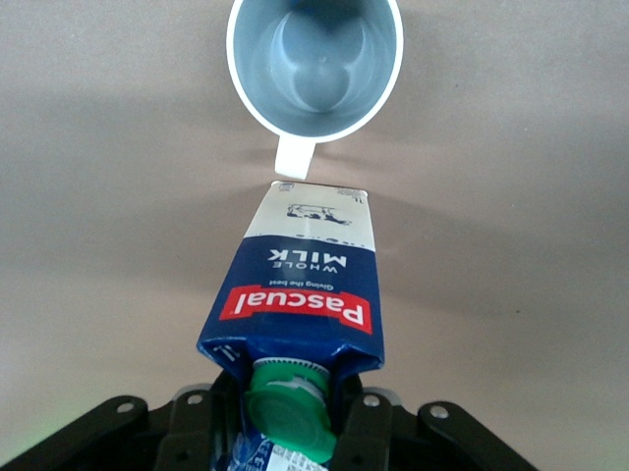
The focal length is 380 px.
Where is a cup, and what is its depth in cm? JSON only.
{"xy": [315, 64], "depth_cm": 25.7}
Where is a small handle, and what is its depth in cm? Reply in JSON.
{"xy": [296, 149], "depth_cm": 20.6}
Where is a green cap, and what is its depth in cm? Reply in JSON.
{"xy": [287, 394], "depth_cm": 11.6}
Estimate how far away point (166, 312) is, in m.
0.352
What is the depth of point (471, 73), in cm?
25.8
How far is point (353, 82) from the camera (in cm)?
25.9
